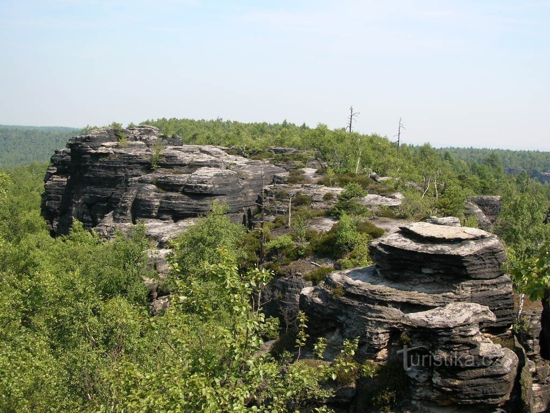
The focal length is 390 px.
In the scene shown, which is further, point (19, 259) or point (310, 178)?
point (310, 178)

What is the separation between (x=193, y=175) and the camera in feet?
167

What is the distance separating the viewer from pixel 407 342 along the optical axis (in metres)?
17.5

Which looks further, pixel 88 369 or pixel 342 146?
pixel 342 146

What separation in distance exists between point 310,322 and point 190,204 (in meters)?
29.6

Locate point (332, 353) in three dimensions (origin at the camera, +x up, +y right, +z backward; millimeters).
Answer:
(-7717, 3033, -20484)

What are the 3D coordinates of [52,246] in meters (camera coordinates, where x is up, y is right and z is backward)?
(-4.10, -23.14, -40.53)

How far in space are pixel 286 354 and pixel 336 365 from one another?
248 inches

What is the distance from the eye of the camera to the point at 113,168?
57688 mm

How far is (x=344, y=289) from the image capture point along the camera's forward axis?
21.4 metres

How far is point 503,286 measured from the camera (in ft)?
63.5

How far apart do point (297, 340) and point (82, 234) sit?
119ft

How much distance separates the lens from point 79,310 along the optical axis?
2183 centimetres

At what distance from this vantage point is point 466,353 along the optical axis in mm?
16094

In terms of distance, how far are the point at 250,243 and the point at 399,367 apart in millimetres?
22335

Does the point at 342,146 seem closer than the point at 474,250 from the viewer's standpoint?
No

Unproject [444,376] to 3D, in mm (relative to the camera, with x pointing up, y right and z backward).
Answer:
(-6965, 6965, -15977)

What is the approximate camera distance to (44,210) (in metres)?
68.5

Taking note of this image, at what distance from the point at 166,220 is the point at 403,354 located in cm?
3637

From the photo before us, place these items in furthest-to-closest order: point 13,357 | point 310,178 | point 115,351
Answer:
point 310,178
point 115,351
point 13,357

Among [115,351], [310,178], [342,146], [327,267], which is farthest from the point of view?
[342,146]

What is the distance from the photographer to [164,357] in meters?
18.2

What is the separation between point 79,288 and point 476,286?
21997 millimetres
